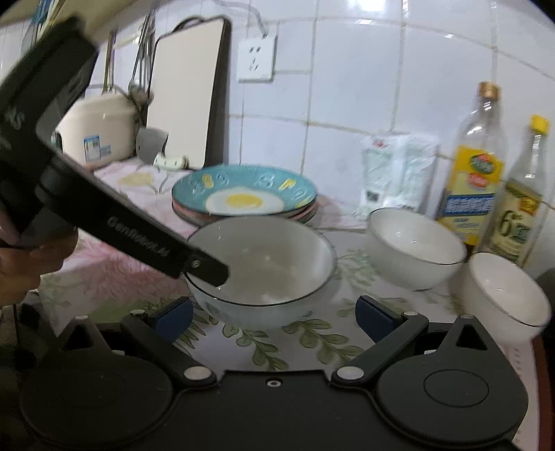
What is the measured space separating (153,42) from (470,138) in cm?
80.7

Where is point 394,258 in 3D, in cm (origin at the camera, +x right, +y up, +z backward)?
(11.1, -1.7, -21.8)

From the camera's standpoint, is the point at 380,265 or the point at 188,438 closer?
the point at 188,438

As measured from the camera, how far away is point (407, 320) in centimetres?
8.2

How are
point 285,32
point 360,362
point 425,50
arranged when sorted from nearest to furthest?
point 360,362 < point 425,50 < point 285,32

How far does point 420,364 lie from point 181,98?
63.9 centimetres

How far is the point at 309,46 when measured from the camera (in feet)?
1.168

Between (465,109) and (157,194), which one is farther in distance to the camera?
(157,194)

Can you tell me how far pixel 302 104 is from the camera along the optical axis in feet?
1.366

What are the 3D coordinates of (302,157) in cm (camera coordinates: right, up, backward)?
(5.6, 15.3, -46.4)

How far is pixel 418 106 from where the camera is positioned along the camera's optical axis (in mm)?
309

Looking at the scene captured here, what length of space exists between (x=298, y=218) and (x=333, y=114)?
8.81 inches

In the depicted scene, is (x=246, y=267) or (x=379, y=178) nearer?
(x=246, y=267)

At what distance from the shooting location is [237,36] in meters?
0.412

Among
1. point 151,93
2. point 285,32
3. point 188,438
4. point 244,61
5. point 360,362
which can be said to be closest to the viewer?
point 188,438

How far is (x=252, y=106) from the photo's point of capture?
0.475 m

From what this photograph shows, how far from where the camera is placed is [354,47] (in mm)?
317

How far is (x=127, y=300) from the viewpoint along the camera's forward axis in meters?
0.212

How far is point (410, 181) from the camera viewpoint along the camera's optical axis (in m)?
0.336

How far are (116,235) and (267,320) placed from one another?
102 millimetres

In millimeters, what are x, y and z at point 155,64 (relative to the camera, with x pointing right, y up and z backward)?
(-321, 481, -532)

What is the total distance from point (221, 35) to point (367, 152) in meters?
0.390

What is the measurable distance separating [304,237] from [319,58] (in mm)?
342
